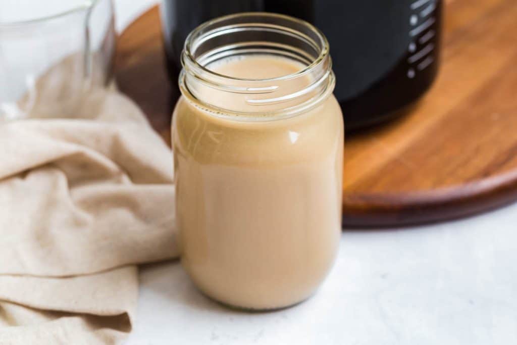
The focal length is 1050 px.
[request] Could you tell me the width of the glass jar at <257, 159>? Use cm.
[reply] 7.9 cm.
[request] What's the minimum gripper opening that fits around the jar rim at <248, 88>? Use cm.
[reply] 7.0 cm.
[request] Could you tell me how long the glass jar at <257, 159> is in the real world? Use cm.
[reply] 13.9 cm.
[request] distance camera the jar rim at <248, 88>
Use cm.
[reply] 46.6 cm.
[request] What is the distance between the camera and the glass jar at <257, 159>? Use cm.
[reply] 47.2 cm.
